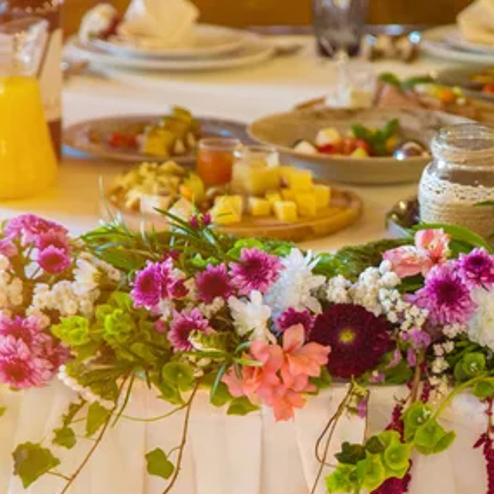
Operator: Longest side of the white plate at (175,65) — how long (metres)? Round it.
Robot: 0.3 meters
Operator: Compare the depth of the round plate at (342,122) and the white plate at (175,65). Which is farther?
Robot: the white plate
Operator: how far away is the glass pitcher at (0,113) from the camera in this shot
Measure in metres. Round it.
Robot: 2.3 meters
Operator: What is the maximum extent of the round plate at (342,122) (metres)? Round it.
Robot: 0.3 meters
